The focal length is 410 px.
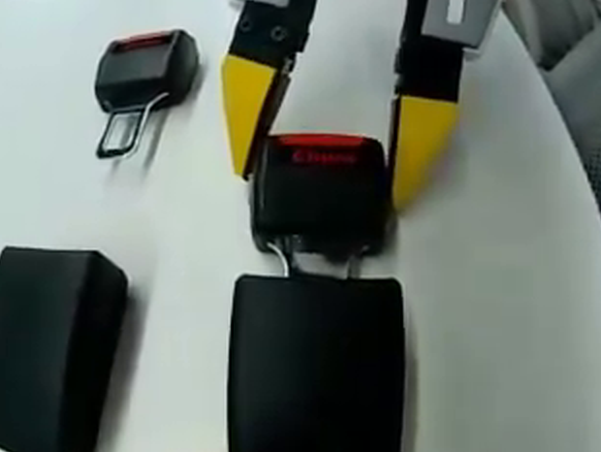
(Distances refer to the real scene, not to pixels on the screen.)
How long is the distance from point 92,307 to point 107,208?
0.205 feet

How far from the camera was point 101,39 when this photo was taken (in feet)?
0.813

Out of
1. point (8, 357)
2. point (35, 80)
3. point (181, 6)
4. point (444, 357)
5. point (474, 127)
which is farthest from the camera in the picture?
point (181, 6)

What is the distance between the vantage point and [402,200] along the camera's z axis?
164 millimetres

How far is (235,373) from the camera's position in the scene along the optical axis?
0.351 feet

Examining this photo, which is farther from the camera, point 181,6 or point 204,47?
point 181,6

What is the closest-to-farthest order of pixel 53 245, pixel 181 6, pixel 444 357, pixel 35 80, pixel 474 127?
pixel 444 357 < pixel 53 245 < pixel 474 127 < pixel 35 80 < pixel 181 6

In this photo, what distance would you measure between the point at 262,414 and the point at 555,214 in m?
0.160

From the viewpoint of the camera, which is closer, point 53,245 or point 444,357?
point 444,357

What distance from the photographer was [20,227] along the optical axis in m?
0.169

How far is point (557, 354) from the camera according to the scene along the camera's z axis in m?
0.137

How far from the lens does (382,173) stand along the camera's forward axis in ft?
0.500

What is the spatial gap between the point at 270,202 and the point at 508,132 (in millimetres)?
137

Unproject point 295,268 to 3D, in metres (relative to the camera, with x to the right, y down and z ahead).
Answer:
(-0.002, 0.016, 0.152)

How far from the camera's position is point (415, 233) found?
0.164m

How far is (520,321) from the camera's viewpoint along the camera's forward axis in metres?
0.144

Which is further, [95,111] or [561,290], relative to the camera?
[95,111]

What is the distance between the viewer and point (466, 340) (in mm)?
141

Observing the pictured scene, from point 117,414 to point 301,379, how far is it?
0.076 metres

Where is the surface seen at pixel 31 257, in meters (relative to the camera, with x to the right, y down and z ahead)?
(-0.097, 0.009, 0.125)

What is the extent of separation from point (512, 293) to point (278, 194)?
0.102m

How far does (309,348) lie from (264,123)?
3.73 inches

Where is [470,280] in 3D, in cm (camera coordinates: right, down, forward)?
(6.8, 2.1, 15.4)
